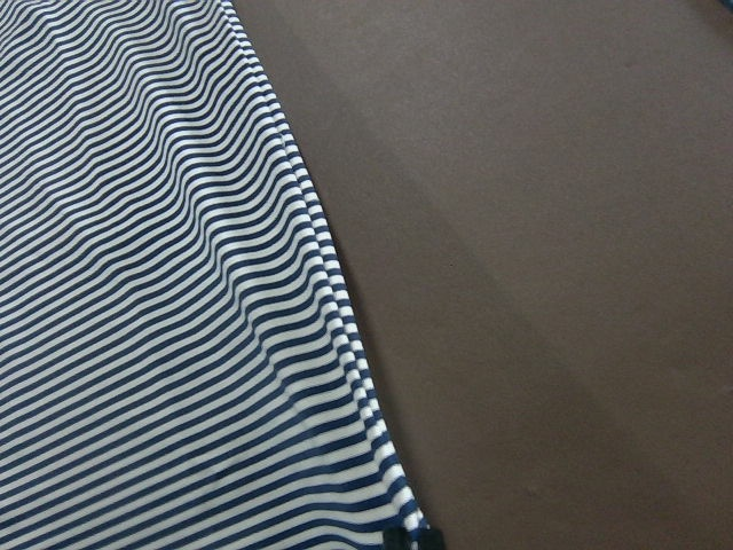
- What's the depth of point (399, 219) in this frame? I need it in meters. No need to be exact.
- Roughly 0.22 m.
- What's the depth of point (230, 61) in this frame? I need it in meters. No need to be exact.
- Roughly 0.26 m.
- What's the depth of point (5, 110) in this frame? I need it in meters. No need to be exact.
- Roughly 0.31 m.
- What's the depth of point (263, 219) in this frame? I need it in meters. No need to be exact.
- Roughly 0.23 m.
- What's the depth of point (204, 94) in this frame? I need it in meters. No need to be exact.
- Roughly 0.27 m.
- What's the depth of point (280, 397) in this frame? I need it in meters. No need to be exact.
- Roughly 0.21 m.
